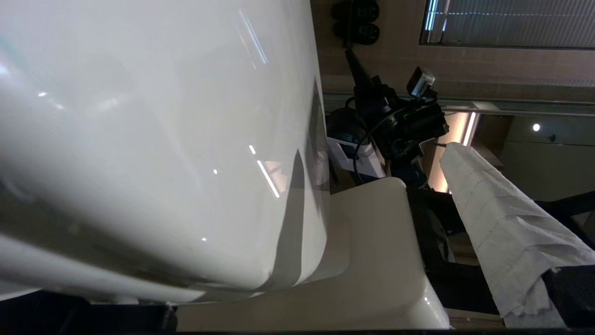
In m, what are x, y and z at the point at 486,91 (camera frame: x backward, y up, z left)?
(-1.130, 0.308, -0.715)

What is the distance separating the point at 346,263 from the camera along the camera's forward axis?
0.803 ft

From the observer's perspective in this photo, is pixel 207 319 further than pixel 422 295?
Yes

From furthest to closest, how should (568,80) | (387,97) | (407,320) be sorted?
(568,80) → (387,97) → (407,320)

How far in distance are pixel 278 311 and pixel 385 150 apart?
1.245ft

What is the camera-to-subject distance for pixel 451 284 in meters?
0.208

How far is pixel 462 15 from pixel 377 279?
5.654 feet

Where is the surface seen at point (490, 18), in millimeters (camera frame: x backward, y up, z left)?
(-1475, 767, -952)

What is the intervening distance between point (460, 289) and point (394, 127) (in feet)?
1.180

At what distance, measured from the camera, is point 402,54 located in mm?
1596

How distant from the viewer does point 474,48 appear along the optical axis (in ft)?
5.011

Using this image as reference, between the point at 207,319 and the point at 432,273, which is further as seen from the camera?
the point at 207,319

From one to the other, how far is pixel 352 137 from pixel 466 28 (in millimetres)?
1409

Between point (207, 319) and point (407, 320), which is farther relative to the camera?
point (207, 319)

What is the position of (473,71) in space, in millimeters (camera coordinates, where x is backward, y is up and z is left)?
(-1565, 534, -922)

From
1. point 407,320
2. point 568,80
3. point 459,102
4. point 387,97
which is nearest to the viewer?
point 407,320

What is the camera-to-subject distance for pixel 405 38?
1.563 meters

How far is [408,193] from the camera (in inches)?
10.65

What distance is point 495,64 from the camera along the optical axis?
5.030 ft

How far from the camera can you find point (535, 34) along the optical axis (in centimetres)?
145.9

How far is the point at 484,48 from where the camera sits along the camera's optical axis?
4.980 ft

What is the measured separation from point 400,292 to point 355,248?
57 mm

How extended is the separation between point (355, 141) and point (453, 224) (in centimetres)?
28.7
